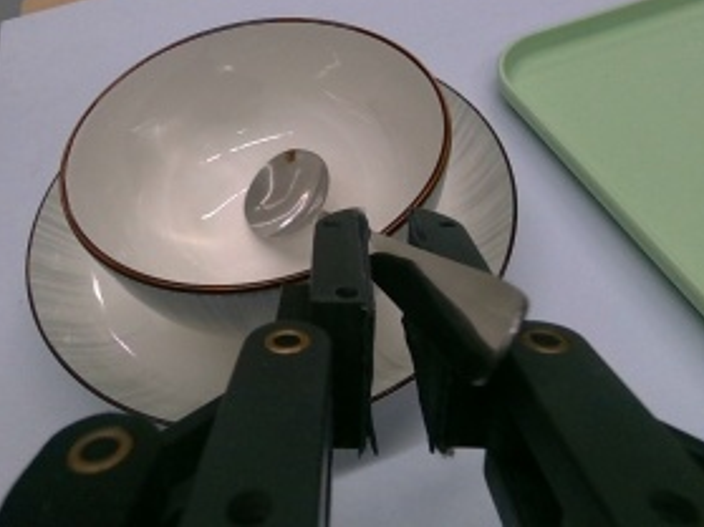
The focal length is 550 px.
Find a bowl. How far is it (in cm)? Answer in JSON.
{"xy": [258, 89], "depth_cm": 20.4}
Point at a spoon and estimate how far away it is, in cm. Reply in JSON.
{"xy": [288, 185], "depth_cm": 20.3}
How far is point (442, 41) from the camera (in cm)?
30.2
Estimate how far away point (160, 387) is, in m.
0.175
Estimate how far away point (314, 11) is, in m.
0.337
